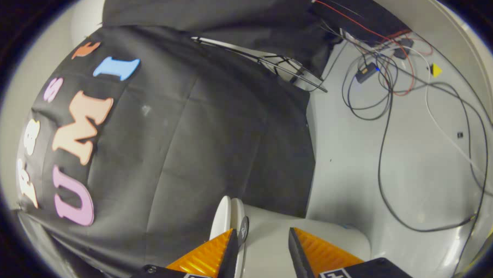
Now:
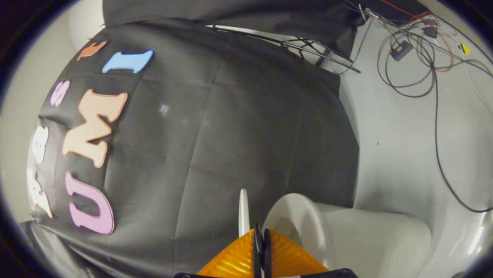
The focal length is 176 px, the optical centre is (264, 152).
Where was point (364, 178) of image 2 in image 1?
[316, 192]
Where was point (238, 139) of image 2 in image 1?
[204, 149]
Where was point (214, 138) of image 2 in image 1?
[183, 147]
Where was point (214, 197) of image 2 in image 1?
[181, 198]
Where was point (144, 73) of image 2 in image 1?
[130, 81]
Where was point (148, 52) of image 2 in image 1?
[135, 61]
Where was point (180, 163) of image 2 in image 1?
[154, 167]
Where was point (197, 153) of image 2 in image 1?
[169, 159]
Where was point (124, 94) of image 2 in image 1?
[111, 99]
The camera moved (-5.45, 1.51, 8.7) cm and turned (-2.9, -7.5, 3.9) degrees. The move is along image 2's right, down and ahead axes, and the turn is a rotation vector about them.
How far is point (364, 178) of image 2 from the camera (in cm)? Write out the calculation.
In image 1: (316, 192)
Lens distortion: too large to triangulate
Depth by eye ~ 54.0 cm
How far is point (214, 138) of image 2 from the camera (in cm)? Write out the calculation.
In image 1: (183, 147)
Lens distortion: too large to triangulate
Depth by eye ~ 50.0 cm
